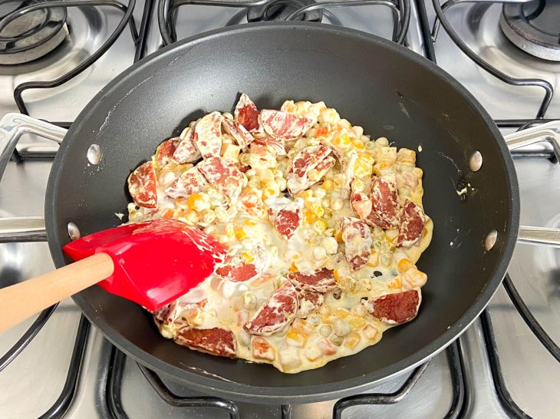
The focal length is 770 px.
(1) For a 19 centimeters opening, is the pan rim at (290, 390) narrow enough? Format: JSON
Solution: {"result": false}
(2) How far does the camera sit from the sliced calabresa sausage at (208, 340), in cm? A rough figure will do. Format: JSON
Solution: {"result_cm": 53}
